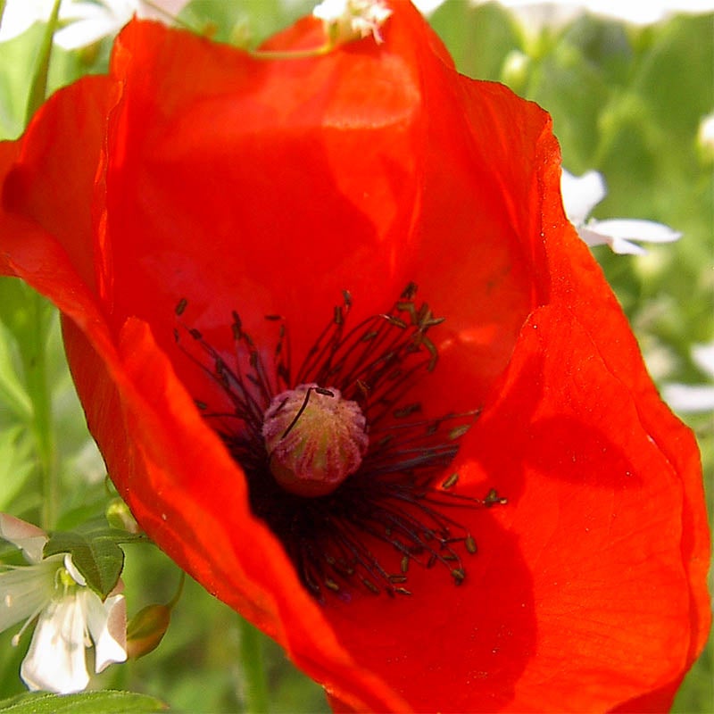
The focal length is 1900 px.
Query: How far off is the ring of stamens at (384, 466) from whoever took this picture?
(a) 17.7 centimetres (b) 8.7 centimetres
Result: a
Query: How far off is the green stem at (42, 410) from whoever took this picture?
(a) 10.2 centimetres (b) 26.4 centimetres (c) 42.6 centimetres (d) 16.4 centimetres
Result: d
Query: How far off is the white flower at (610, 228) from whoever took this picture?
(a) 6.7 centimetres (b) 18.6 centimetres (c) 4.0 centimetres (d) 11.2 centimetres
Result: b
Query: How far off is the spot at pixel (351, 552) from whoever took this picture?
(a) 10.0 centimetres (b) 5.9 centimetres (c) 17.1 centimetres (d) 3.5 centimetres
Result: c
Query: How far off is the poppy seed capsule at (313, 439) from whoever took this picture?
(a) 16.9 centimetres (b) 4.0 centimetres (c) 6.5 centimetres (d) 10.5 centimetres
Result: a
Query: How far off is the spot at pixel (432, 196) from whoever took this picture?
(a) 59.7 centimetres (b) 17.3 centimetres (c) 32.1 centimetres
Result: b
